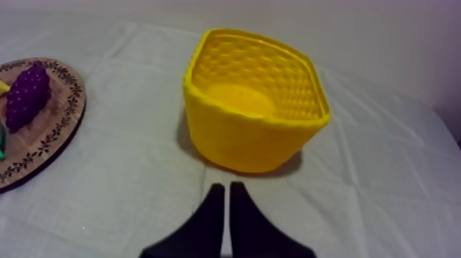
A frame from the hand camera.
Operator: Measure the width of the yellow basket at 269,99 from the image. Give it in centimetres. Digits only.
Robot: 16.1
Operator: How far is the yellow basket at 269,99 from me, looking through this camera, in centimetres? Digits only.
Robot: 47.5
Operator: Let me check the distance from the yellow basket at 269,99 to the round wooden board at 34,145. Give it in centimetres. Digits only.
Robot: 38.9
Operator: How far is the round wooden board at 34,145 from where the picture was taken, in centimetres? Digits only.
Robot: 27.6
